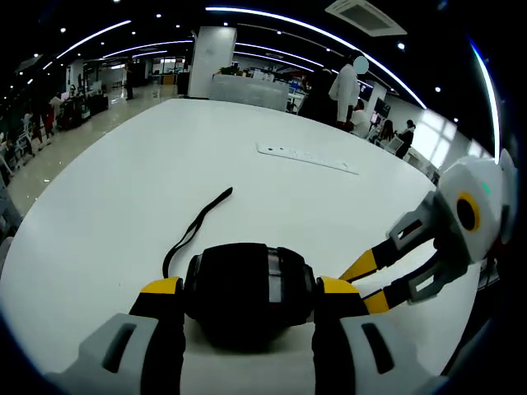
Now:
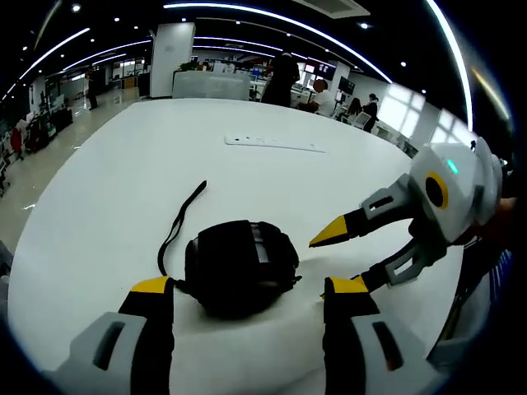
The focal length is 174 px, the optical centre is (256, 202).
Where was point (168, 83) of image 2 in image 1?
[206, 85]
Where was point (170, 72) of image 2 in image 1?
[209, 75]
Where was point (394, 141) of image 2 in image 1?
[424, 171]
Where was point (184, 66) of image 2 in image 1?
[223, 70]
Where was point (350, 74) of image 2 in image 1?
[386, 96]
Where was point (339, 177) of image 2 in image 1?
[370, 202]
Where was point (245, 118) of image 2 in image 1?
[280, 129]
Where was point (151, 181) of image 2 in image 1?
[173, 179]
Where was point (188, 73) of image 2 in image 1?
[226, 78]
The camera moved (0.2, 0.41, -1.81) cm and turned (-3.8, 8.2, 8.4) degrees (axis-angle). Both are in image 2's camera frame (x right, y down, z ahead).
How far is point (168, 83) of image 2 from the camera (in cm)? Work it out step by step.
Match in image 1: (206, 85)
Lens distortion: too large to triangulate
Estimated depth ~ 333.8 cm
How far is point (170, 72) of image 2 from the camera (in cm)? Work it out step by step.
Match in image 1: (209, 75)
Lens distortion: too large to triangulate
Estimated depth ~ 316.5 cm
